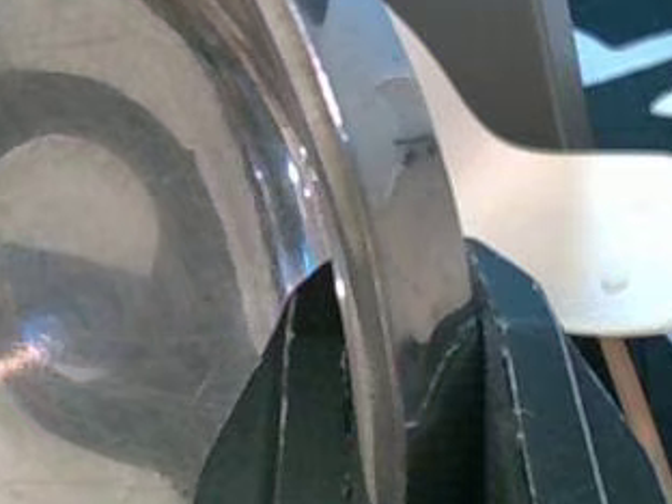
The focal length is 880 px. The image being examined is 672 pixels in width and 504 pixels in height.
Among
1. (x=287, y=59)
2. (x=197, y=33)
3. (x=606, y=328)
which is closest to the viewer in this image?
(x=287, y=59)

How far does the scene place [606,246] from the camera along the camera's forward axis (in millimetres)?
955

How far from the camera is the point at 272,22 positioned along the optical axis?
0.209ft

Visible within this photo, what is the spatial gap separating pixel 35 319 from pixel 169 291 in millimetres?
26

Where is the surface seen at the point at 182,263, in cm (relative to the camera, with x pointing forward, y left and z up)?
(11.6, 2.0, -0.1)

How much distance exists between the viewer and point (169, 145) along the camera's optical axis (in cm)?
11.2

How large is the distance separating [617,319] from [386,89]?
0.822 metres

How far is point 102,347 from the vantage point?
0.410 ft

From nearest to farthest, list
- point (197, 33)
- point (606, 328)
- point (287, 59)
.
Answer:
1. point (287, 59)
2. point (197, 33)
3. point (606, 328)

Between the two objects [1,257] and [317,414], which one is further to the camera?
[1,257]

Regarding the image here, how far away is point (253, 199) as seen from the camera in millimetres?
106

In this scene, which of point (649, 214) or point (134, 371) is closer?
point (134, 371)

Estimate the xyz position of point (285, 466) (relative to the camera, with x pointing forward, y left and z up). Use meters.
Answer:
(0.069, 0.004, -0.016)

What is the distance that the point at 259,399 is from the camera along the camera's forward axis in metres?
0.074

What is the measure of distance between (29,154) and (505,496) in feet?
0.285

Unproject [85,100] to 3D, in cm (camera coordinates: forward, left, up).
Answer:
(11.7, 3.4, 2.1)

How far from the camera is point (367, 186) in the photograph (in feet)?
0.222

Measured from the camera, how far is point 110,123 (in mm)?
116

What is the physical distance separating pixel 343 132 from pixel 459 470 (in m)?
0.030

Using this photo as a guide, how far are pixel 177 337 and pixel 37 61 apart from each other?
1.67 inches

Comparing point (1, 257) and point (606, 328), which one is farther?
point (606, 328)

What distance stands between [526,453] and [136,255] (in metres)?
0.067

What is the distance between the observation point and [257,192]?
0.105 meters
